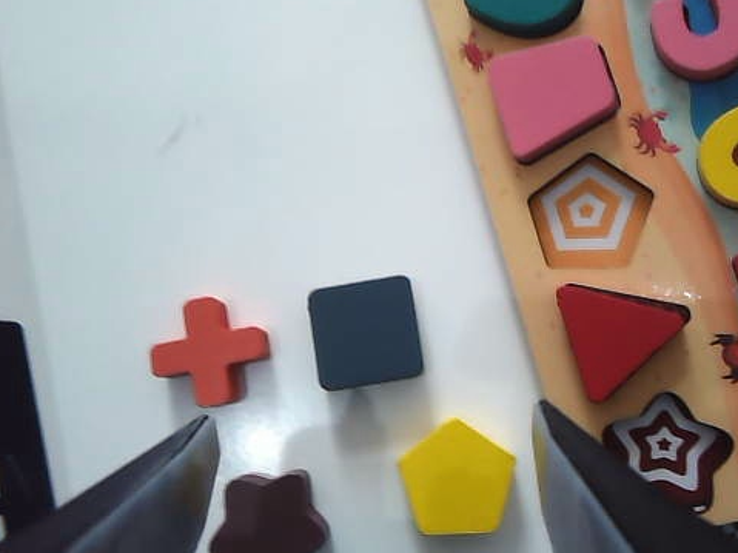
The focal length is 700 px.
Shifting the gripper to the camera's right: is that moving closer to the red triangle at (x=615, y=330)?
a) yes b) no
a)

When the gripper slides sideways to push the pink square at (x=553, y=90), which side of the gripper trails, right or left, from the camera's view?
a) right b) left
b)

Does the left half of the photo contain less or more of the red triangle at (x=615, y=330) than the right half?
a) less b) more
a)

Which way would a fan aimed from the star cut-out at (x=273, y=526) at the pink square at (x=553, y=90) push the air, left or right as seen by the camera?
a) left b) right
b)

